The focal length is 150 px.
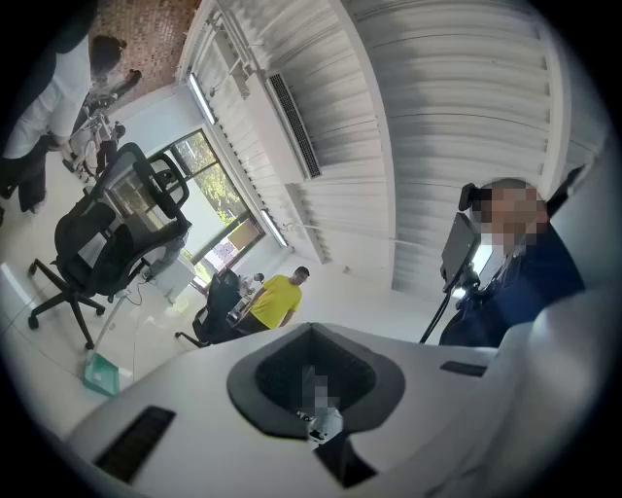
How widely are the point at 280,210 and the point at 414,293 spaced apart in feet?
16.730

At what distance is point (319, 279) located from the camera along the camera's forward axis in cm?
516.4

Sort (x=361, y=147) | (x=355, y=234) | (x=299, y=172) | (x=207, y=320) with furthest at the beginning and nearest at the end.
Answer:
(x=355, y=234) > (x=299, y=172) > (x=361, y=147) > (x=207, y=320)

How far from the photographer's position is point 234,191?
16.476 feet

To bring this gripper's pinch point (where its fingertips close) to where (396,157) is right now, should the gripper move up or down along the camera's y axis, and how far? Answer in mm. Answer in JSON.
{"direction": "up", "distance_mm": 1419}

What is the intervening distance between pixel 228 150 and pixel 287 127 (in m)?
3.162

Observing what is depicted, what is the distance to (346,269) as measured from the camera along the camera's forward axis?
5025 mm

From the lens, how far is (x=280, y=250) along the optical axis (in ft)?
22.425

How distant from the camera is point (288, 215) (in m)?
4.983

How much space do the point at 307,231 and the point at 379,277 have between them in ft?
8.672

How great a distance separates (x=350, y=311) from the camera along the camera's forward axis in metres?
4.041

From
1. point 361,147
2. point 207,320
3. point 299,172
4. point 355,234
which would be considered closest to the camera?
point 207,320

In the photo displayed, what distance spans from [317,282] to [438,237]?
3.884 meters

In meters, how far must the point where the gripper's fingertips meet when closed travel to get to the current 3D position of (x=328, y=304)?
4.651

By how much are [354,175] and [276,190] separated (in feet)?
8.670

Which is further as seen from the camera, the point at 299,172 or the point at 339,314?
the point at 339,314

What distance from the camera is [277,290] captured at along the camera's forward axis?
2620mm

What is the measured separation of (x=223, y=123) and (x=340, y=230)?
487.1cm

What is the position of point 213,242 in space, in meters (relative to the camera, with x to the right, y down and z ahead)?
(-3.689, -0.161, 4.832)

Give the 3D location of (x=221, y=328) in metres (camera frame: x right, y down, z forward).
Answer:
(-1.248, 1.105, 1.656)

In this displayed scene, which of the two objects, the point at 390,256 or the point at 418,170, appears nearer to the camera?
the point at 418,170

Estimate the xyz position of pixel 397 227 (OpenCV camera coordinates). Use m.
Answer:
(1.687, -0.396, 2.673)

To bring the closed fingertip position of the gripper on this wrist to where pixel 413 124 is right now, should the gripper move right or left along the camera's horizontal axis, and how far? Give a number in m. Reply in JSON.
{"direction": "right", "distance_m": 1.319}

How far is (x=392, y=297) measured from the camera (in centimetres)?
393.9

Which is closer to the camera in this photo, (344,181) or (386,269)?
(344,181)

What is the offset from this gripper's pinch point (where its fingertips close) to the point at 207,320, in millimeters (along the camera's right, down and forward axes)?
(-1417, 930, 1485)

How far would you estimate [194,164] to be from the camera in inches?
144.61
